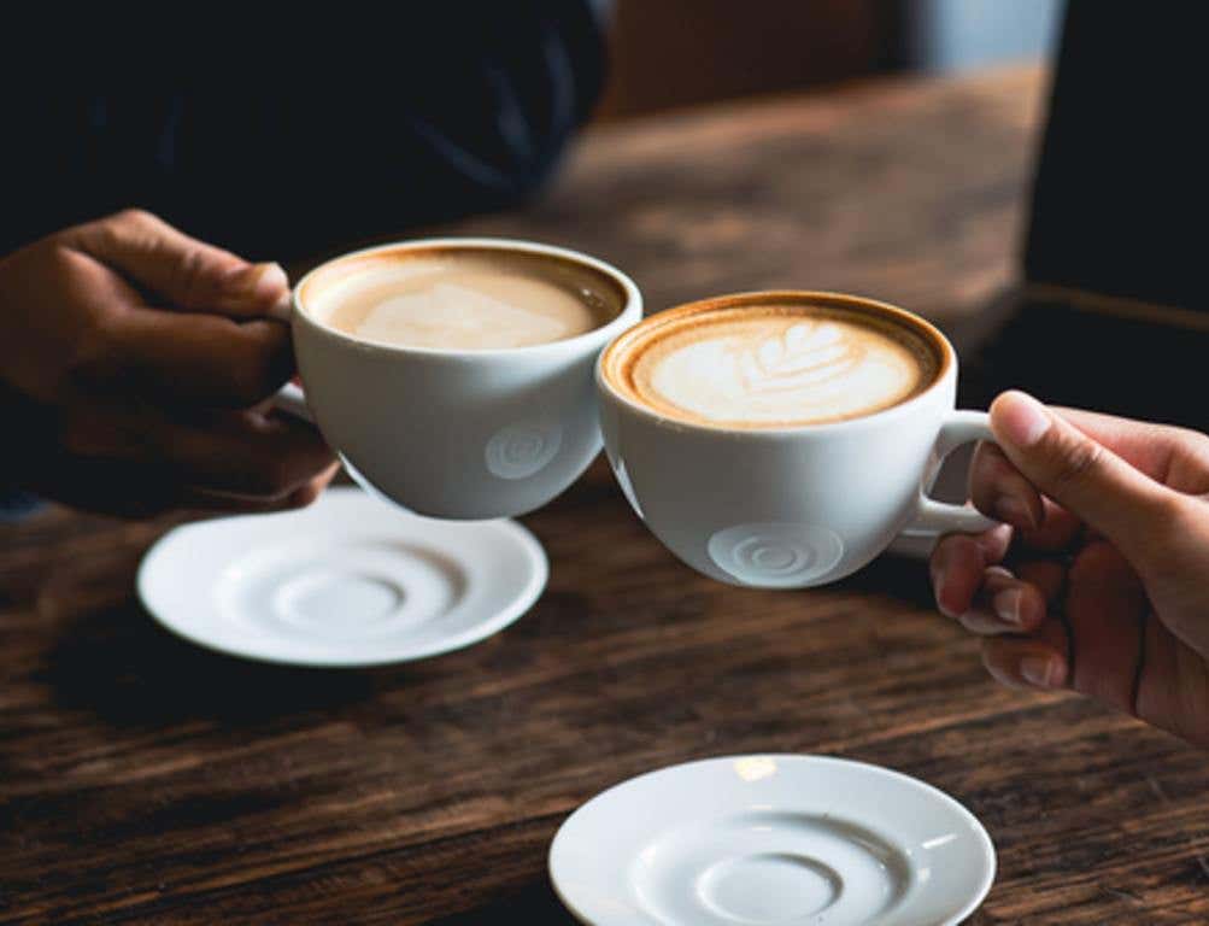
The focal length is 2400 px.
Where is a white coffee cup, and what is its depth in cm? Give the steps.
Location: (792, 473)
Opposite edges: (618, 480), (991, 437)
Size in pixels = √((991 − 618)² + (480 − 437)²) = 375 px
Real size ≈ 10.0 cm
Distance = focal length × real size / size in pixels = 2400 × 10.0 / 375 = 64.0 cm
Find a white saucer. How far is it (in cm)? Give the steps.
Location: (341, 581)
Opposite edges: (138, 585), (544, 578)
Size in pixels = √((544 − 138)² + (585 − 578)²) = 406 px
Real size ≈ 14.3 cm
Distance = focal length × real size / size in pixels = 2400 × 14.3 / 406 = 84.5 cm
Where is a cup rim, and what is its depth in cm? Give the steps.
Location: (768, 299)
Opposite edges: (596, 367), (954, 357)
Size in pixels = √((954 − 596)² + (367 − 357)²) = 358 px
Real size ≈ 10.1 cm
Distance = focal length × real size / size in pixels = 2400 × 10.1 / 358 = 67.7 cm
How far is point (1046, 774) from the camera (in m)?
0.732
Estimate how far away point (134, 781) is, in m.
0.741
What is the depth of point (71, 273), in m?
0.844
